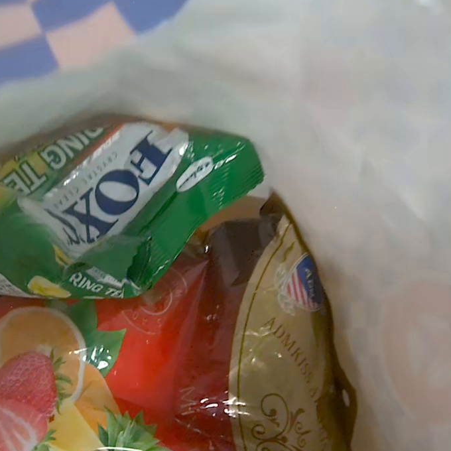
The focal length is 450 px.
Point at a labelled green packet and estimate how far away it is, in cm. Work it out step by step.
Location: (77, 219)
Edges: (80, 129), (80, 297)
Span in the image = 297 - 129 = 168 px
True span ≈ 7.2 cm
Distance from the camera = focal length · true span / span in the image = 450 · 7.2 / 168 = 19.3 cm
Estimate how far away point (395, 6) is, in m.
0.101
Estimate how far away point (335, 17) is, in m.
0.111
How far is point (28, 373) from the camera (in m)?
0.180
